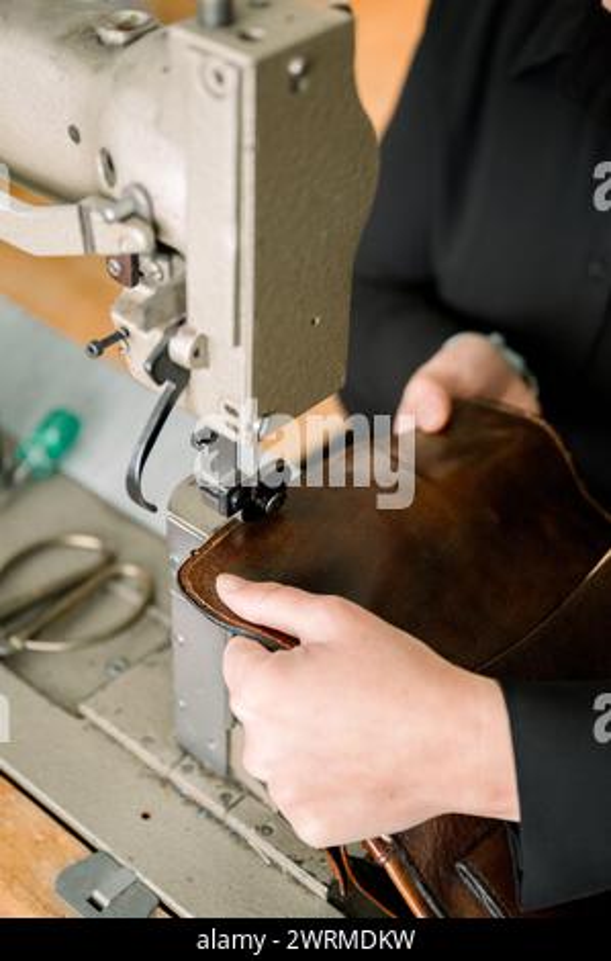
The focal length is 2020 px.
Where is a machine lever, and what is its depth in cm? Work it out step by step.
Pixel: (158, 416)
Edges: (135, 501), (174, 328)
Apparent span = sqrt((174 - 135)^2 + (501 - 328)^2) = 177 px
Real span ≈ 8.5 cm
Depth = focal length * real span / apparent span = 2020 * 8.5 / 177 = 97.0 cm
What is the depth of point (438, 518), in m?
1.102
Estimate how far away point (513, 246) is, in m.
1.450
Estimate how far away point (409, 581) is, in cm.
105.1
